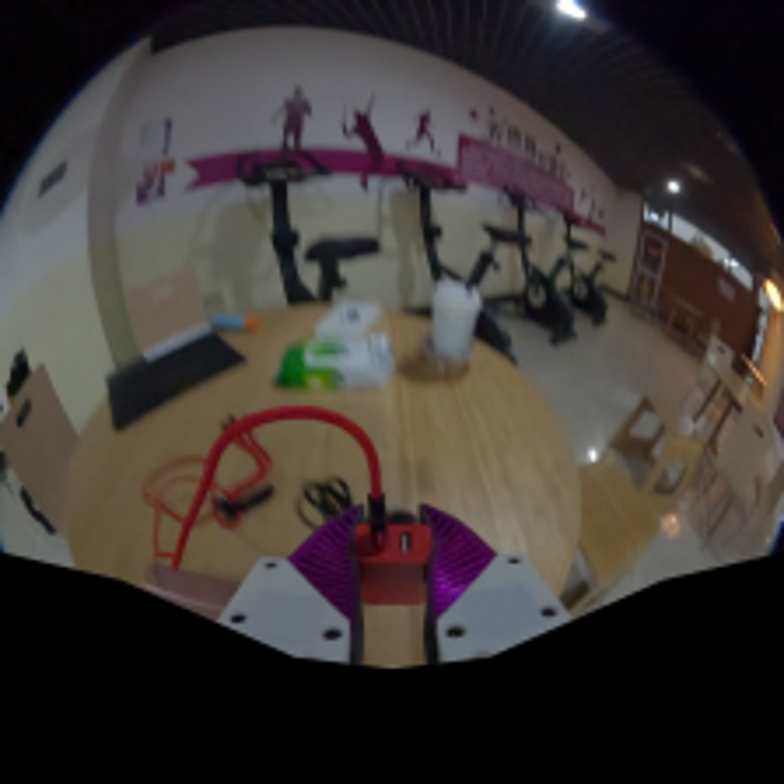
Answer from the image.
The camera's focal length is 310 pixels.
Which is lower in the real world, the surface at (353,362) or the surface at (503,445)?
surface at (503,445)
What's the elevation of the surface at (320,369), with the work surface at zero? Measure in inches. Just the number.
1.3
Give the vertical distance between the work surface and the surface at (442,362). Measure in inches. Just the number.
0.8
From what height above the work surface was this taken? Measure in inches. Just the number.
12.0
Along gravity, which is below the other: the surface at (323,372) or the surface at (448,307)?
surface at (323,372)
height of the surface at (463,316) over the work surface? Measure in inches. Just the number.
4.7
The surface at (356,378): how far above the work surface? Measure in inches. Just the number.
0.8
